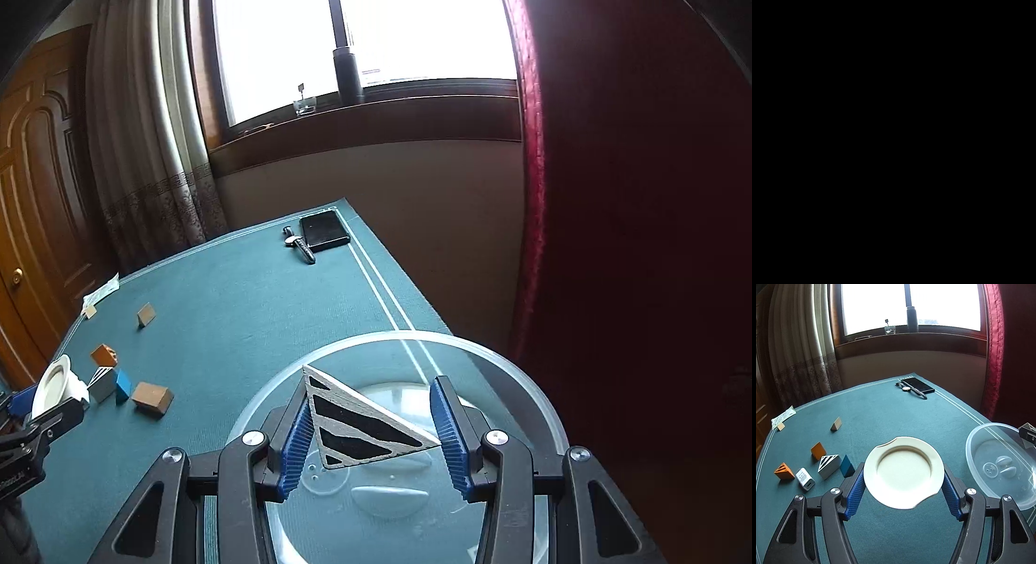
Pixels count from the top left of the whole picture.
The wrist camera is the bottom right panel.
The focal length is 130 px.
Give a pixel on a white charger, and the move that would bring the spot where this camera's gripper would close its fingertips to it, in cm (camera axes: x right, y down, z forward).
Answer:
(804, 477), offset (-19.5, 6.7, 7.9)

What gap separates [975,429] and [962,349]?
61.6 centimetres

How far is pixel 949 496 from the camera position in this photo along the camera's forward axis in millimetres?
80

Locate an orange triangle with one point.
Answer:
[784,471]

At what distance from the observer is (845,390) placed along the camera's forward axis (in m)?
0.58

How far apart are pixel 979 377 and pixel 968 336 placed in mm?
265

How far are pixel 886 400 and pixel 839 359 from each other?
0.68 meters

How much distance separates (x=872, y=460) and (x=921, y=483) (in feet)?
0.15

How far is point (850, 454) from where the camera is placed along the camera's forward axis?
280mm

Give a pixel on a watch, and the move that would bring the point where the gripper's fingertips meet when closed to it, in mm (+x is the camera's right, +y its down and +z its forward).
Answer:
(909, 389), offset (44, -176, 373)

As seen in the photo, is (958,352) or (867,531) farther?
(958,352)

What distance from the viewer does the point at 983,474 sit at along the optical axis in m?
0.20

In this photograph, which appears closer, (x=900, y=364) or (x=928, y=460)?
(x=928, y=460)

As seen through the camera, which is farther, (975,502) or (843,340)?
(843,340)

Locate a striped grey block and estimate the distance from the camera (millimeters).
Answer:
(829, 466), 232 millimeters

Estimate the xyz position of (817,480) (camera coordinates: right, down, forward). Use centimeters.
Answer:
(-16.9, 11.7, 22.8)

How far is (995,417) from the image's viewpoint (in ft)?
1.73

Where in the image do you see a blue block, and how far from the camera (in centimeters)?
[846, 466], 23.5 centimeters

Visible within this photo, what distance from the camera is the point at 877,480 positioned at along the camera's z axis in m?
0.10

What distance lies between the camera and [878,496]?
0.09m

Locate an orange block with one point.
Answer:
(818, 451)

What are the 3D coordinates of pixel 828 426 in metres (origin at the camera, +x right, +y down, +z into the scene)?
(-0.213, 0.005, 0.375)

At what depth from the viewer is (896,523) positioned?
0.16 m
